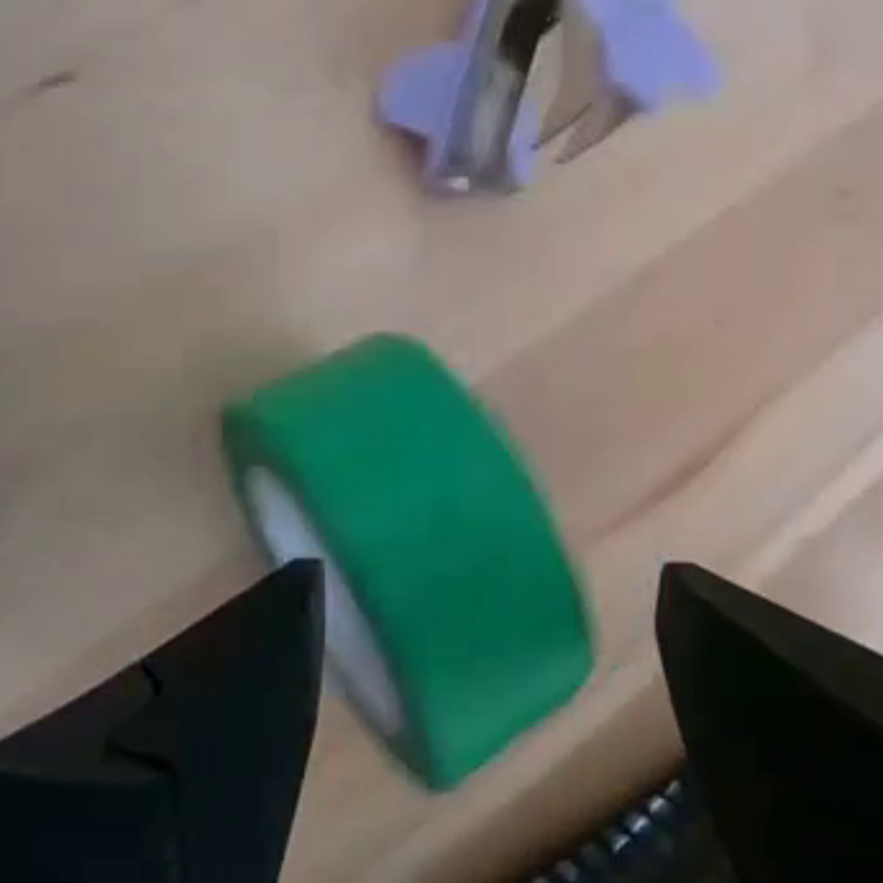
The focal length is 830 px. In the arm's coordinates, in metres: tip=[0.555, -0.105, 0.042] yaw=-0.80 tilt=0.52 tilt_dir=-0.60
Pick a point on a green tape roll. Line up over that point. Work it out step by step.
Green tape roll: pixel (385, 487)
Going straight down, the gripper lands at: (502, 601)
Gap right in the image ~ -0.015 m
Gap up in the image ~ 0.016 m
Image right, in the arm's axes = (cos(yaw), sin(yaw)) = (cos(-0.80), sin(-0.80)) = (0.697, -0.717)
Image up, in the arm's axes = (-sin(yaw), cos(yaw)) = (0.717, 0.697)
Move = gap right * image right + gap up * image up = -0.015 * (0.697, -0.717) + 0.016 * (0.717, 0.697) = (0.001, 0.022) m
New position = tip + move = (0.555, -0.105) + (0.001, 0.022) = (0.556, -0.083) m
Distance to move = sqrt(0.001**2 + 0.022**2) = 0.022 m
Lined up to begin with (within 0.02 m)? 0.022 >= 0.02, so no
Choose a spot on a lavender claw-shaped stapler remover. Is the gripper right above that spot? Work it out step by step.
Lavender claw-shaped stapler remover: pixel (628, 60)
Going straight down, the gripper lands at: (502, 601)
Gap right in the image ~ 0.022 m
Gap up in the image ~ 0.069 m
Image right, in the arm's axes = (cos(yaw), sin(yaw)) = (cos(-0.80), sin(-0.80)) = (0.697, -0.717)
Image up, in the arm's axes = (-sin(yaw), cos(yaw)) = (0.717, 0.697)
Move = gap right * image right + gap up * image up = 0.022 * (0.697, -0.717) + 0.069 * (0.717, 0.697) = (0.065, 0.032) m
New position = tip + move = (0.555, -0.105) + (0.065, 0.032) = (0.620, -0.073) m
Distance to move = sqrt(0.065**2 + 0.032**2) = 0.072 m
Lined up (within 0.02 m)? 0.072 >= 0.02, so no
